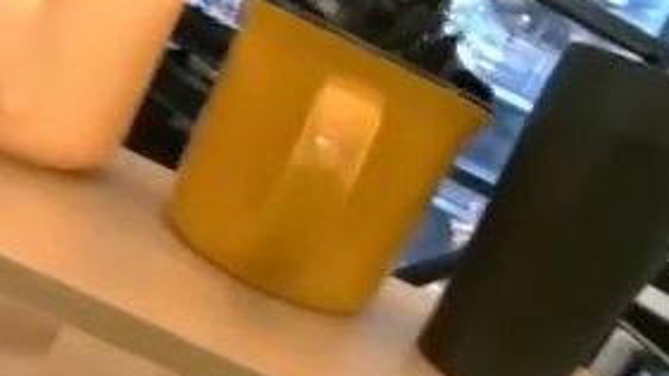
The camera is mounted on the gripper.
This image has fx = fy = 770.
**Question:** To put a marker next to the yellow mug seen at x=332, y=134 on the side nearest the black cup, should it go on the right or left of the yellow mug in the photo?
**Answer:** right

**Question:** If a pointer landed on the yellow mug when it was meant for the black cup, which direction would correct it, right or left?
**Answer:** right

